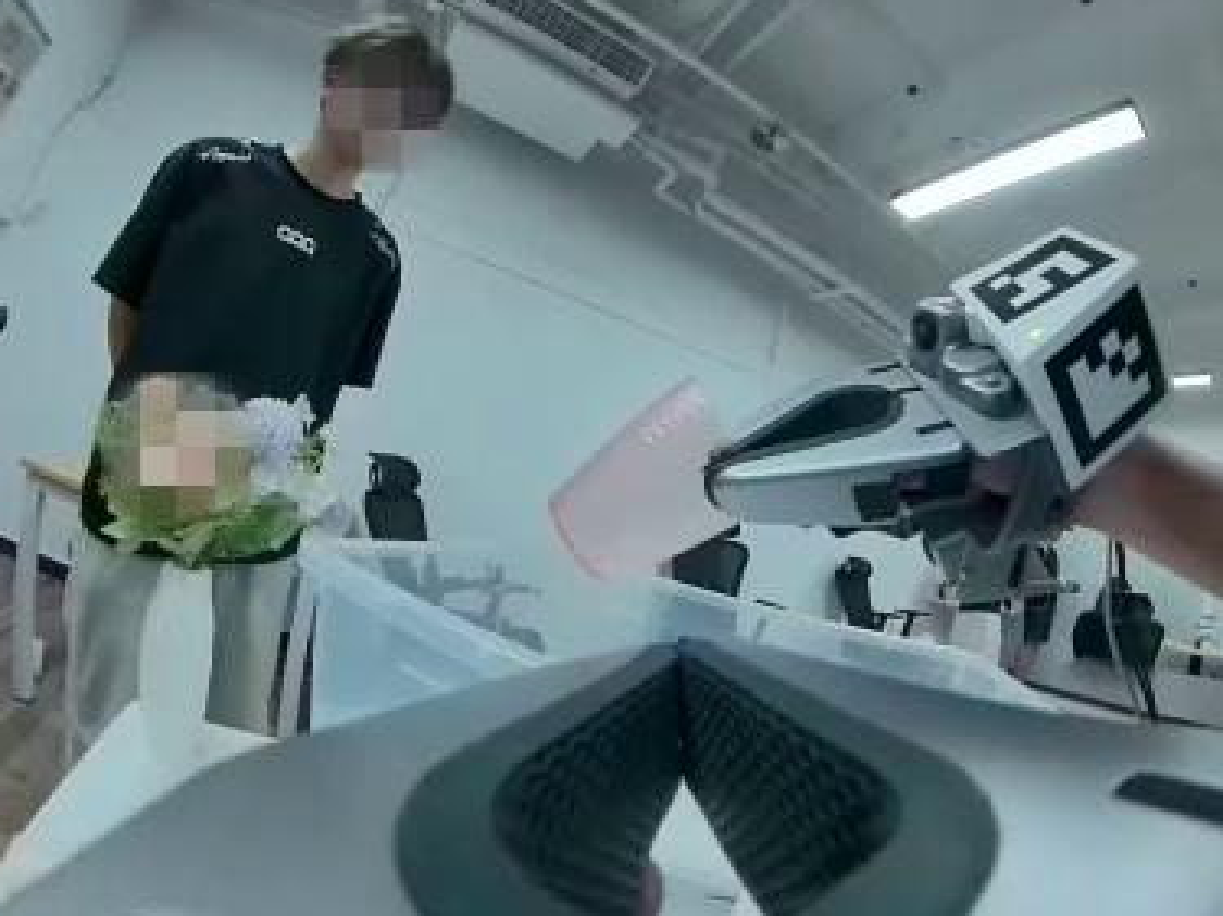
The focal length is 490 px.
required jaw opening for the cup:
8.2 centimetres
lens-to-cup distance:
22.9 centimetres
